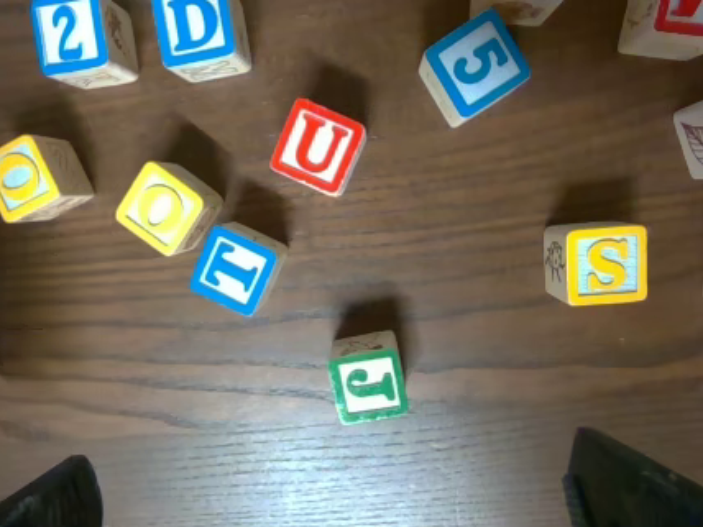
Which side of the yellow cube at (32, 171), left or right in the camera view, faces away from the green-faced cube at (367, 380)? left
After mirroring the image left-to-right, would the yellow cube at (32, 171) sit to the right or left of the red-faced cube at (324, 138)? right
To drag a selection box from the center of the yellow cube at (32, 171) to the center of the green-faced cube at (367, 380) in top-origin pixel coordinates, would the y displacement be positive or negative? positive
